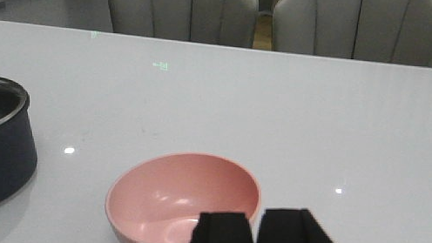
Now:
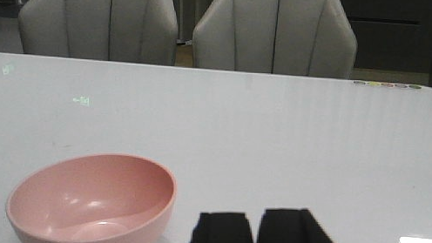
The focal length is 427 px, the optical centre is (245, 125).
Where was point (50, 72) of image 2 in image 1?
[138, 54]
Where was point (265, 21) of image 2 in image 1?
out of view
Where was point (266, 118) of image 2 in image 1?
[348, 112]
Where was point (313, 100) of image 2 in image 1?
[399, 93]
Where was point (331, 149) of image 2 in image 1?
[418, 152]
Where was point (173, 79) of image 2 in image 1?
[253, 64]
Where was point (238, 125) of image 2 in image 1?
[318, 120]
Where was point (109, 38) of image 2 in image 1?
[190, 14]
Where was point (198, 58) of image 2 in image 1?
[277, 38]
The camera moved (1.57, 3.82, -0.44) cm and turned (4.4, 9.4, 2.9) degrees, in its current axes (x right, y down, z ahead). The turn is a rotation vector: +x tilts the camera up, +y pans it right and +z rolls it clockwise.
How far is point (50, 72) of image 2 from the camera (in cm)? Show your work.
Match in image 1: (138, 54)
Lens distortion: small
Without the rotation = (138, 54) rotated by (-4.4, -9.4, -2.9) degrees = (58, 92)
Parallax in y = 92 - 72 = 20 px
Pixels from centre = 92 - 125 = -33 px
Depth = (focal length * move down - pixels from centre * move ahead) / parallax = (427 * 3.82 - (-33) * (-0.44)) / 20 = (1631.14 - 14.52) / 20 = 1616.62 / 20 = 80.8 cm
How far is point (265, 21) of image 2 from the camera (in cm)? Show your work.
Match in image 1: out of view, so can't triangulate
Depth ~ 131.4 cm
